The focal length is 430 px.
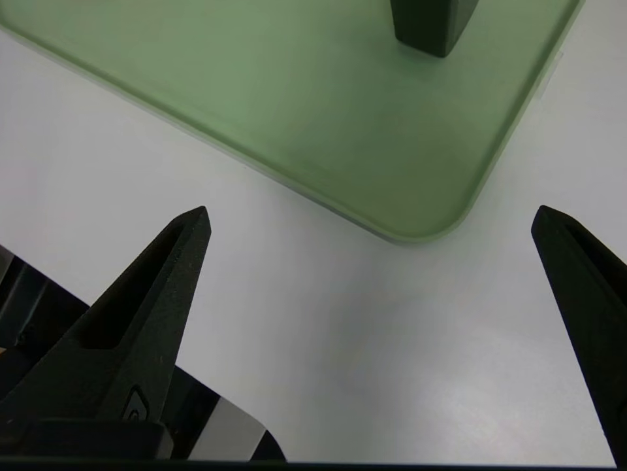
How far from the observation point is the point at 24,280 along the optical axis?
0.330m

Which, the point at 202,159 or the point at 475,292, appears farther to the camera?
the point at 202,159

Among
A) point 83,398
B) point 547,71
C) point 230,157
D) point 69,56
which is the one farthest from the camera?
point 69,56

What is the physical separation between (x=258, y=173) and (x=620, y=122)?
8.45 inches

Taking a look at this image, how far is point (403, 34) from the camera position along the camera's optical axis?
0.241 m

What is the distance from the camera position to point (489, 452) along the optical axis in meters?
0.239

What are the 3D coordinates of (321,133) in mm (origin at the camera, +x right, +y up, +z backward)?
(5, 64, -267)

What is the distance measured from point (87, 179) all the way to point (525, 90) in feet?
0.967

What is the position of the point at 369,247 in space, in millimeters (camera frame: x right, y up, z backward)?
(35, -7, -260)

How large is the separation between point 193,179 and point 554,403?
0.854 feet

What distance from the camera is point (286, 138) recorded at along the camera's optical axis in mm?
272

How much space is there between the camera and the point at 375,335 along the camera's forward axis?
0.843 ft

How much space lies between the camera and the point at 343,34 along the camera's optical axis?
0.871 ft

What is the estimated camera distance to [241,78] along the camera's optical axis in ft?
0.922

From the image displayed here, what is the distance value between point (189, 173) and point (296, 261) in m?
0.095

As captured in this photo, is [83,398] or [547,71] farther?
[547,71]

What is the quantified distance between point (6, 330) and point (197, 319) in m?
0.175

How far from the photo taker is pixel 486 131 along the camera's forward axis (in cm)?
24.2

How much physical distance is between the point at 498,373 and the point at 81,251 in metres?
0.289

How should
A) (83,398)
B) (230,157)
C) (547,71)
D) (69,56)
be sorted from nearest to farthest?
(83,398) → (547,71) → (230,157) → (69,56)

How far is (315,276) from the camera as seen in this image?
0.267 m

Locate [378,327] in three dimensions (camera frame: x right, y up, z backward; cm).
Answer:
(4.0, -5.6, -25.7)
